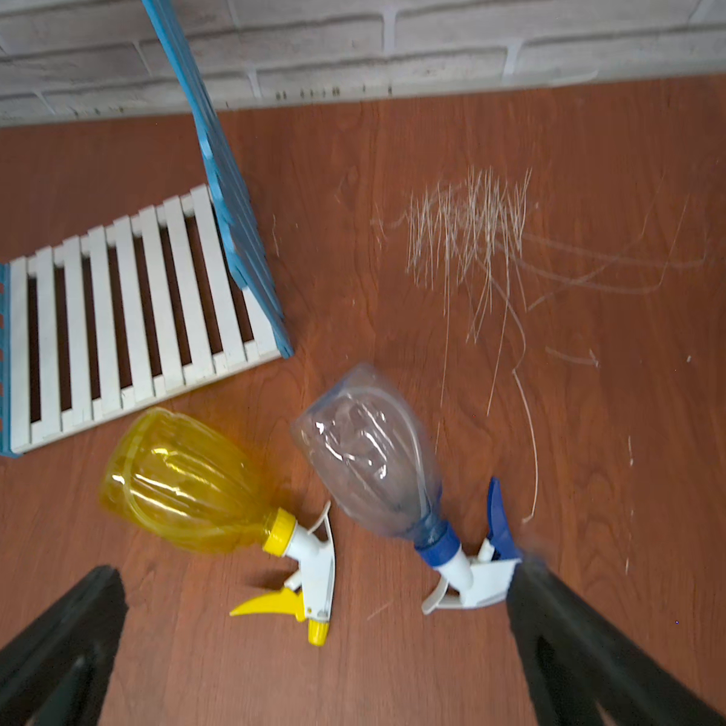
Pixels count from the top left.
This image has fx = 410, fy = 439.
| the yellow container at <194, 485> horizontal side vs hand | Left |
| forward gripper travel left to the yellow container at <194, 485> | 0.169 metres |
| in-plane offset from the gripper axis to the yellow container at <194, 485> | 0.095 metres left; 0.128 metres down |
